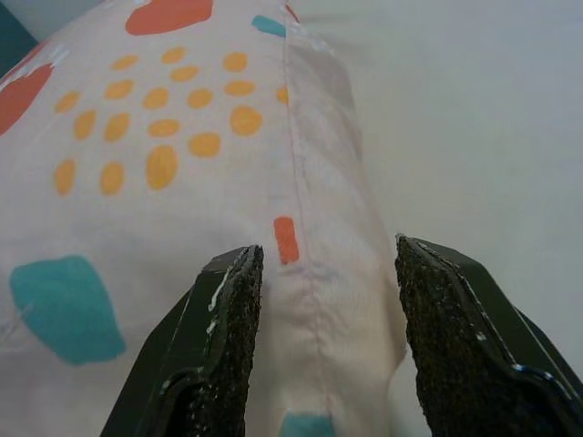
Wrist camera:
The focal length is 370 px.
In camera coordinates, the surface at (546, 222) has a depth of 216 mm.
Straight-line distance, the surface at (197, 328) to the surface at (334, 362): 58 mm.
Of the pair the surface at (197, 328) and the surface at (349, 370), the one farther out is the surface at (349, 370).
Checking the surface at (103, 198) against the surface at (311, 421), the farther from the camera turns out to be the surface at (103, 198).
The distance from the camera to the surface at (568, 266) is 195 mm.
